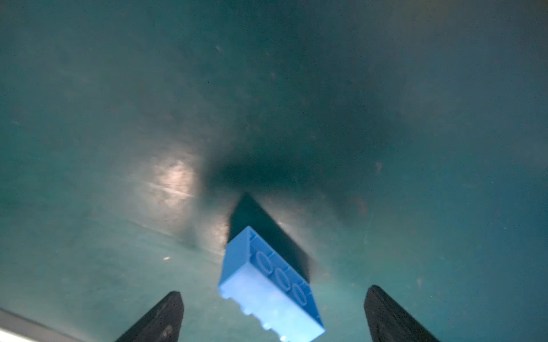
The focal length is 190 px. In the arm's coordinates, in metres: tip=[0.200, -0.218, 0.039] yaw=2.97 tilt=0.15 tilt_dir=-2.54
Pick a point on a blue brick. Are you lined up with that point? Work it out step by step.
Blue brick: pixel (271, 291)
Going straight down, the gripper lands at: (269, 290)
Gap right in the image ≈ 0.000 m
Gap up in the image ≈ -0.001 m
Image right, in the arm's axes = (cos(yaw), sin(yaw)) = (cos(2.97), sin(2.97)) = (-0.985, 0.171)
Image up, in the arm's axes = (-sin(yaw), cos(yaw)) = (-0.171, -0.985)
Move = gap right · image right + gap up · image up = 0.000 · (-0.985, 0.171) + (-0.001) · (-0.171, -0.985) = (0.000, 0.001) m
New position = tip + move = (0.200, -0.218) + (0.000, 0.001) = (0.200, -0.217) m
Length of the move = √(0.000² + 0.001²) = 0.001 m
Lined up (within 0.02 m)? 0.001 < 0.02, so yes
